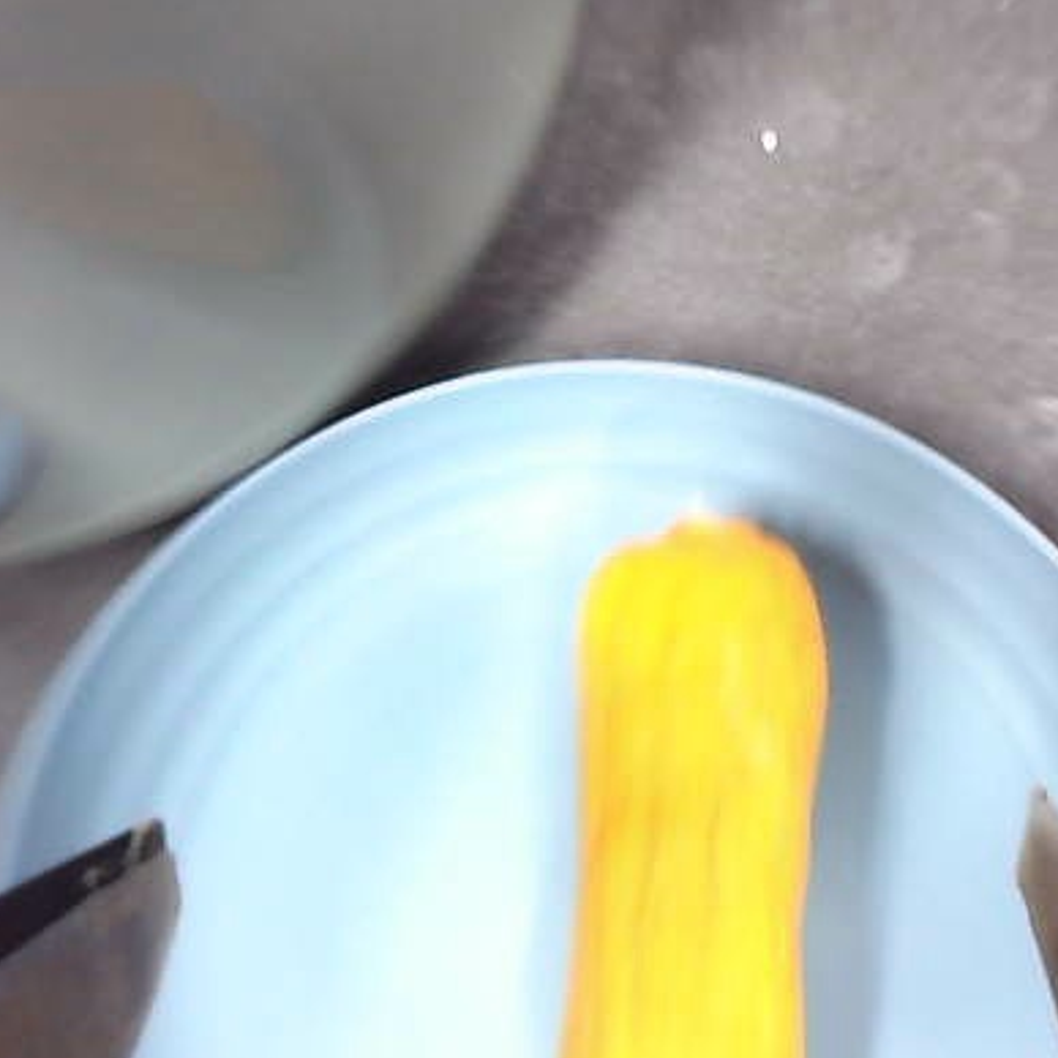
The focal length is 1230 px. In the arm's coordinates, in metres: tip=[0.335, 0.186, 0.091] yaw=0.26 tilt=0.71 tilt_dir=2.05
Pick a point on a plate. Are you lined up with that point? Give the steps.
Plate: at (325, 683)
Going straight down, the gripper lands at: (665, 898)
Error right in the image ≈ -0.068 m
Error up in the image ≈ 0.043 m
Image right, in the arm's axes = (cos(yaw), sin(yaw)) = (cos(0.26), sin(0.26)) = (0.966, 0.257)
Image up, in the arm's axes = (-sin(yaw), cos(yaw)) = (-0.257, 0.966)
Move = error right × image right + error up × image up = -0.068 × (0.966, 0.257) + 0.043 × (-0.257, 0.966) = (-0.077, 0.024) m
New position = tip + move = (0.335, 0.186) + (-0.077, 0.024) = (0.258, 0.210) m
Length of the move = √((-0.077)² + 0.024²) = 0.081 m
Lined up (within 0.02 m)? 0.081 ≥ 0.02, so no
